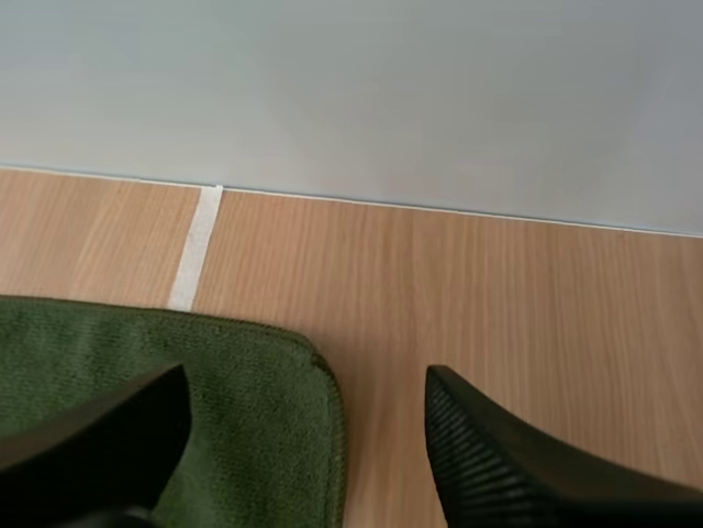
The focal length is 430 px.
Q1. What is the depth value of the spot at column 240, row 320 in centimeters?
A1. 20 centimeters

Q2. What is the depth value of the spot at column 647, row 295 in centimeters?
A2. 19 centimeters

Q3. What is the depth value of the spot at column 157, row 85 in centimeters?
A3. 15 centimeters

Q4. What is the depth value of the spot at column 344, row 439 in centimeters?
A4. 18 centimeters

